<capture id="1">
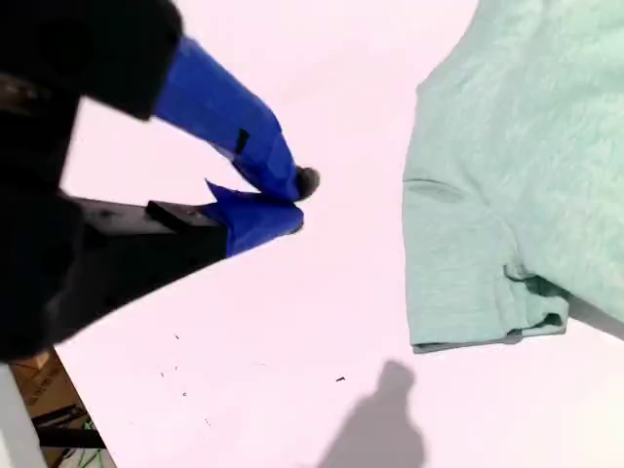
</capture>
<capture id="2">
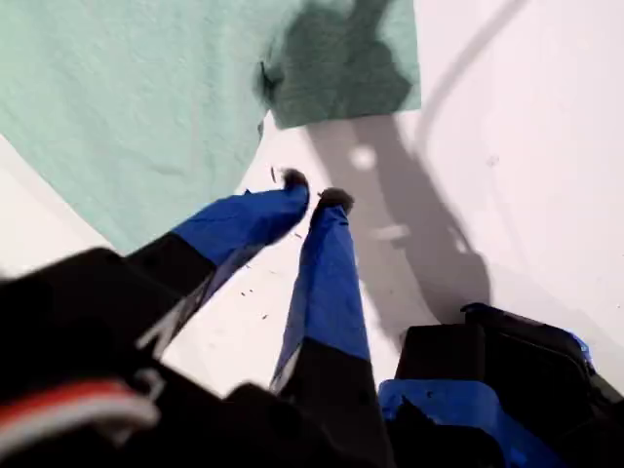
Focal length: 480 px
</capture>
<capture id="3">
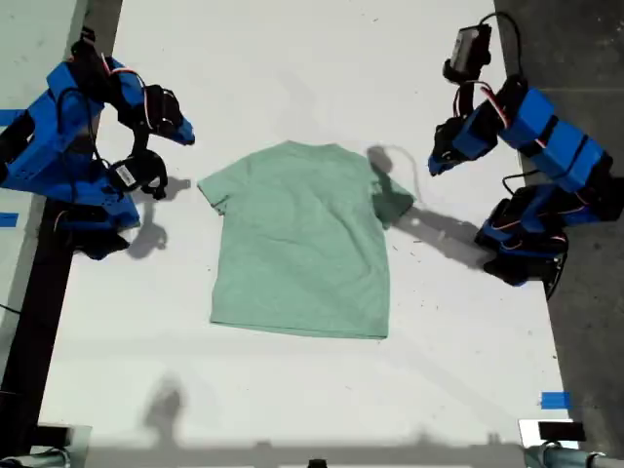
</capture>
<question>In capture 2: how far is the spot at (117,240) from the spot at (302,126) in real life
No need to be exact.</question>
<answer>~0.19 m</answer>
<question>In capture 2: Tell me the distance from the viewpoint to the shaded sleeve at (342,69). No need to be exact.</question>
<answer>~0.26 m</answer>
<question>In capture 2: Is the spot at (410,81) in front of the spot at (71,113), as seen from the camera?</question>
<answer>yes</answer>
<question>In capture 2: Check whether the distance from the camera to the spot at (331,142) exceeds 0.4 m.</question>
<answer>no</answer>
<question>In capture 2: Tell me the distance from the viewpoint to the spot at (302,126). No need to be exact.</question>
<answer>~0.29 m</answer>
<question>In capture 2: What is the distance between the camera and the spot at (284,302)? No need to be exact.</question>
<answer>~0.35 m</answer>
